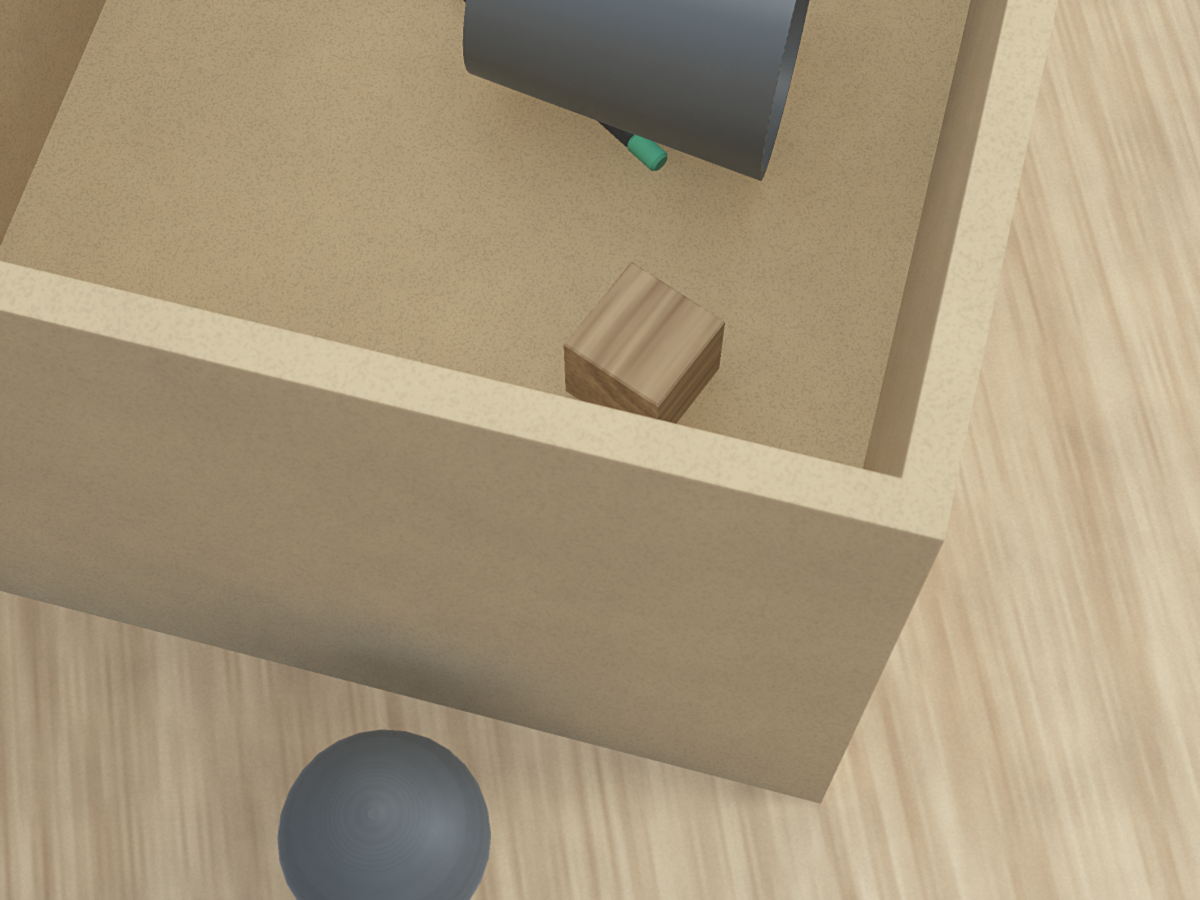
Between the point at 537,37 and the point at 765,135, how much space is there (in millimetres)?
74

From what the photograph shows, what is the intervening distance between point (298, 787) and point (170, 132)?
0.777 ft

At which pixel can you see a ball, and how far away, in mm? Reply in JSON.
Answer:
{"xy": [384, 822], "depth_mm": 500}

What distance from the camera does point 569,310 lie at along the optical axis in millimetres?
615

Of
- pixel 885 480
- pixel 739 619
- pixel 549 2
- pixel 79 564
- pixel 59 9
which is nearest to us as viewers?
pixel 885 480

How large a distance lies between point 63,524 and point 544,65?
0.661 feet

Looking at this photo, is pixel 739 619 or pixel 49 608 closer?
pixel 739 619

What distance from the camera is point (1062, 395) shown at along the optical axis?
0.61 m

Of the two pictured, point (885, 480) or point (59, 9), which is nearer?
point (885, 480)

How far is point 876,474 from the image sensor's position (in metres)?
0.36

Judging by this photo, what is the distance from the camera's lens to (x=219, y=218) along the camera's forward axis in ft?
2.06

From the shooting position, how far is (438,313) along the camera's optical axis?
61.5 cm

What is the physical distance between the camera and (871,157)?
636 millimetres

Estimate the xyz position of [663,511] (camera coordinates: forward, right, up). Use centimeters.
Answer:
(37.9, 1.2, -1.2)

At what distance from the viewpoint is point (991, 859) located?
0.55 metres

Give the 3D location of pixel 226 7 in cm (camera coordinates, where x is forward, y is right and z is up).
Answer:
(65.9, -12.5, 14.8)

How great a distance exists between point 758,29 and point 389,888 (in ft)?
0.85

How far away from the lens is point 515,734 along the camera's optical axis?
567 millimetres
